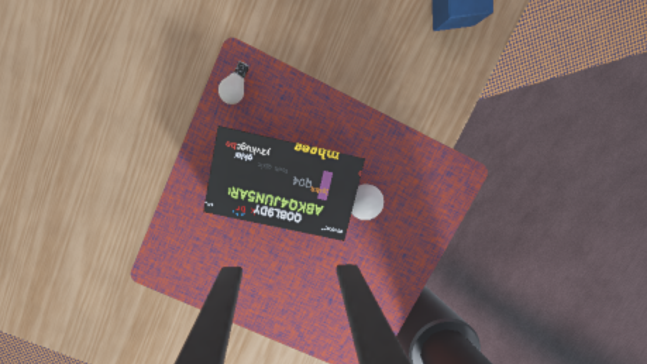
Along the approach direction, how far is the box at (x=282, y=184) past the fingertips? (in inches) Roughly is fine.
9 inches
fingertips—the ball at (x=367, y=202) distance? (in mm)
281 millimeters
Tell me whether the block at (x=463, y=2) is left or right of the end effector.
right
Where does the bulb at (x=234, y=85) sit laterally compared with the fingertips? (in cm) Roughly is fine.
left 5 centimeters
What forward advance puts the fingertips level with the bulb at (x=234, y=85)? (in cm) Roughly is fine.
30 centimeters
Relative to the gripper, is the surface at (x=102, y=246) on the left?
yes
